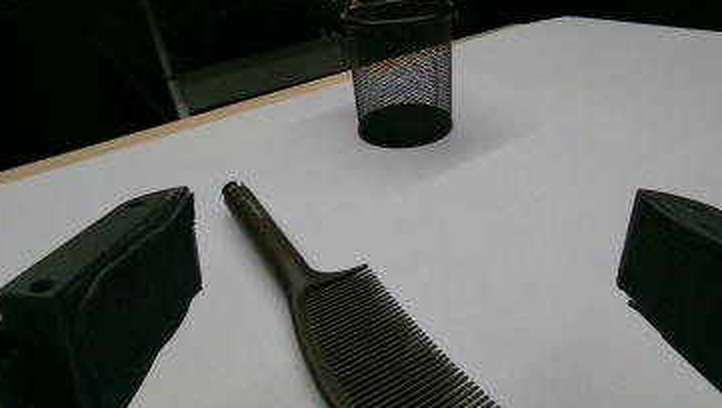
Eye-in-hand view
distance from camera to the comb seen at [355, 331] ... 0.199 meters.
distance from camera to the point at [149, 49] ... 1.582 meters.
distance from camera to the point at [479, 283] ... 0.216 meters.
